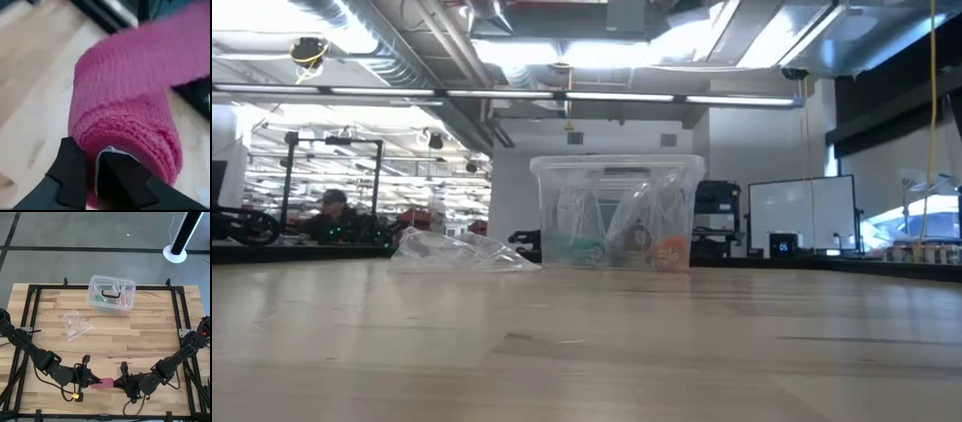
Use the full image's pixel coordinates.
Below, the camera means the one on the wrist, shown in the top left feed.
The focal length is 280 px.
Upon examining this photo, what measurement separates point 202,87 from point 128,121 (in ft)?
1.738

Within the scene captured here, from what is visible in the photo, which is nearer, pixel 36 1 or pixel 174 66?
pixel 174 66

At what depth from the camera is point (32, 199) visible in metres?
0.060

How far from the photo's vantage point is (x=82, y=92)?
11.4 centimetres

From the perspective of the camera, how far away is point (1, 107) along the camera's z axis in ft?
0.911

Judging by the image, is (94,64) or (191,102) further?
(191,102)

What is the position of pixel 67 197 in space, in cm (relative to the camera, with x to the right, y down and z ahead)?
(-0.8, 2.1, 6.2)

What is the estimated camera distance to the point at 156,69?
4.79 inches

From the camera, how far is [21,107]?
297 mm

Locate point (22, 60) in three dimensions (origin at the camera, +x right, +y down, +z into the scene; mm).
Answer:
(-103, -55, 343)

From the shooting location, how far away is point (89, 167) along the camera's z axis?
94 mm

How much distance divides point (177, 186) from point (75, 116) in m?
0.338

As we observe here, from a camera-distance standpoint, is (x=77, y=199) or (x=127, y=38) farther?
(x=127, y=38)

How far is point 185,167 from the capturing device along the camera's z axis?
1.487 feet

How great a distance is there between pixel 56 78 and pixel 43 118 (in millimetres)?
77

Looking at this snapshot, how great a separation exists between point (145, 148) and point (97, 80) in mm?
35

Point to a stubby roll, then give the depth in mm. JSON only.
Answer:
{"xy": [125, 116], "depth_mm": 100}

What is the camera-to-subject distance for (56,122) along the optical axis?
1.056 ft
